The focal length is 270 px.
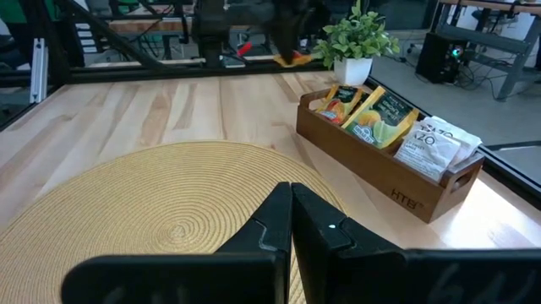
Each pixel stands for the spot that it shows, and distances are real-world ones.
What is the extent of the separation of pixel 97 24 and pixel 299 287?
688 mm

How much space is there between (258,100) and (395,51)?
33.3 centimetres

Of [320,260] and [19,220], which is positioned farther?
[19,220]

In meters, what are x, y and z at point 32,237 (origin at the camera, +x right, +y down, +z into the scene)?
(-0.239, 0.087, 0.273)

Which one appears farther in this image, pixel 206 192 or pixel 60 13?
pixel 60 13

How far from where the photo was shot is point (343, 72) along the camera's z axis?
640 millimetres

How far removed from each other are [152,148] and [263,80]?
1.198 ft

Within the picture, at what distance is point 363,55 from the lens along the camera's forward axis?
598 millimetres

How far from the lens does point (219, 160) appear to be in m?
0.394

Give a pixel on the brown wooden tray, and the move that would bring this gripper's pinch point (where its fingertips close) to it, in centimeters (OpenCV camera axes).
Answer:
[397,186], offset (13.6, 2.1, 20.3)

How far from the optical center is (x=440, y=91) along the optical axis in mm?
3070

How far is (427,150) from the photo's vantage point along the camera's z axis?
281 millimetres

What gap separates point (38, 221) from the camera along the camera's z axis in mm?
292

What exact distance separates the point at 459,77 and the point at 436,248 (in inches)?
154.38

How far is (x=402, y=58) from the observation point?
13.288ft

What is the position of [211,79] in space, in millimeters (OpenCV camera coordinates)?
(-147, -184, 701)

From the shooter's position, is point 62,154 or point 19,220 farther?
point 62,154

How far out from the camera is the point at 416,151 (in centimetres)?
28.6
